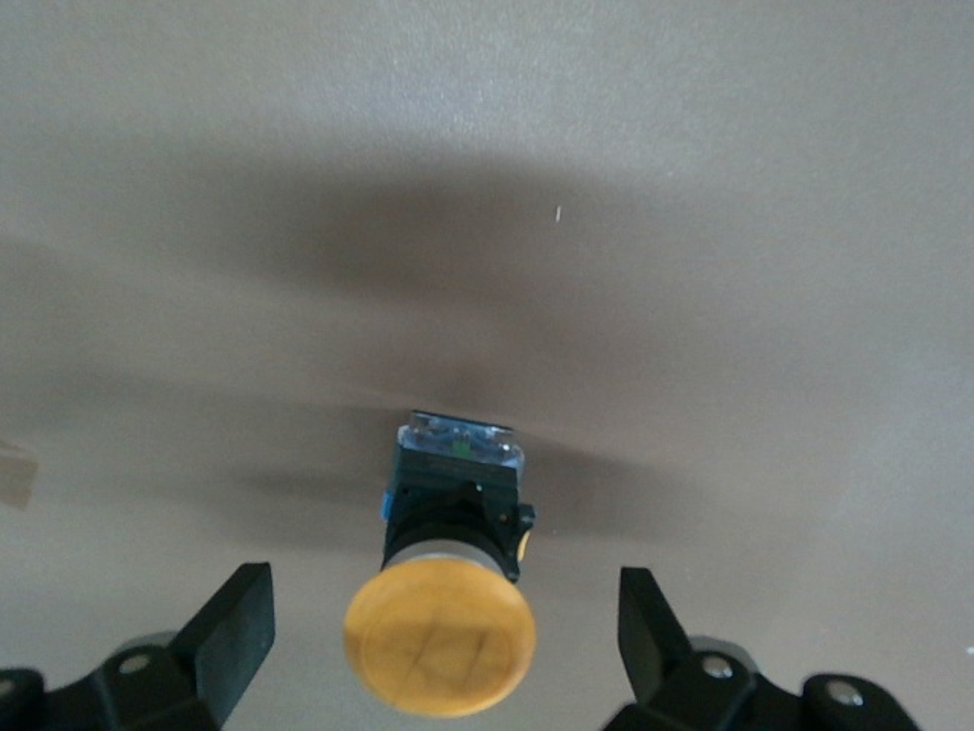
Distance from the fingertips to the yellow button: 0.051 meters.
